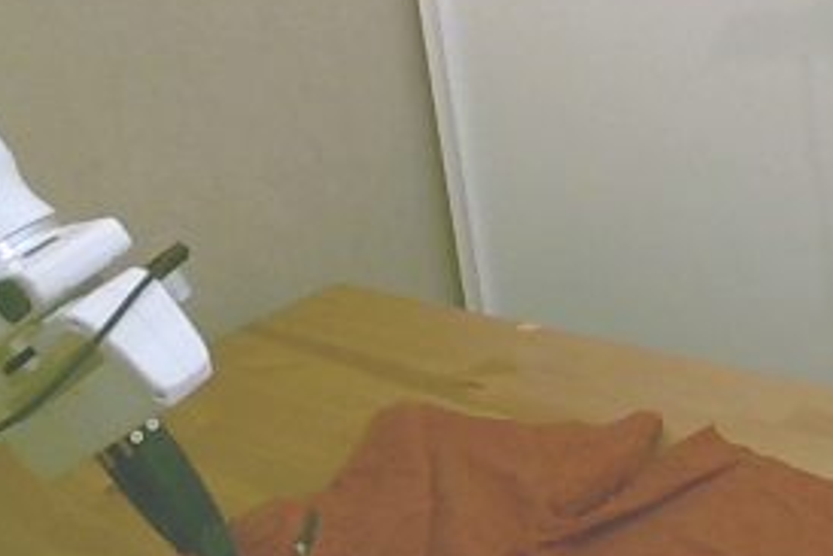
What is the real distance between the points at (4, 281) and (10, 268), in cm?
1.2
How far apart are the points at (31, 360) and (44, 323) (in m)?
0.045
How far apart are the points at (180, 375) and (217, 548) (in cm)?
13.1
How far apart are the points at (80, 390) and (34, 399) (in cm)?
5.9
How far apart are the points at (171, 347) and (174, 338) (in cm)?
0.6
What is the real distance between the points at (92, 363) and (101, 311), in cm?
4.3
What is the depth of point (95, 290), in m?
0.628
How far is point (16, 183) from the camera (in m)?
0.685
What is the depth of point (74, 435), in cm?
69.3
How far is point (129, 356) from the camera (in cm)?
61.7
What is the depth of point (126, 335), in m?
0.619
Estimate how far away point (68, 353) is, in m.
0.660
